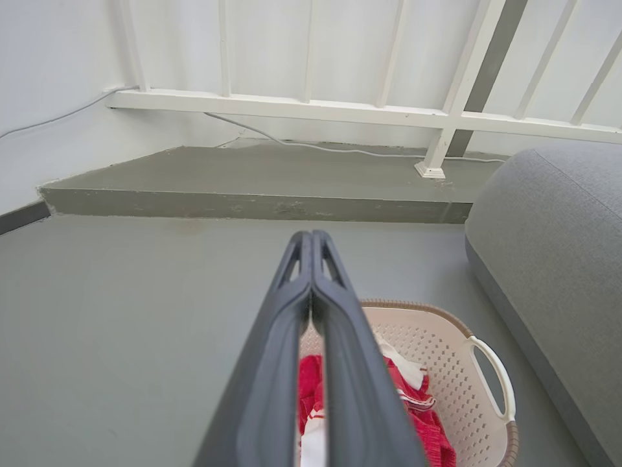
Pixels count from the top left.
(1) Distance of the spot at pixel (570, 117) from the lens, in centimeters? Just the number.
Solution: 89.9
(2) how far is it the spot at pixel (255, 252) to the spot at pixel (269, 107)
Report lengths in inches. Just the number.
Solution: 13.7
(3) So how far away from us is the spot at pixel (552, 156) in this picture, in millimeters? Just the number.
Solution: 518
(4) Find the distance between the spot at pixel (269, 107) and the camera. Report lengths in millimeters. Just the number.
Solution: 740
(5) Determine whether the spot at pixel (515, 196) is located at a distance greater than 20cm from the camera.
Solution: yes
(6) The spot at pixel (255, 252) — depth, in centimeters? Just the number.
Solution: 70.6
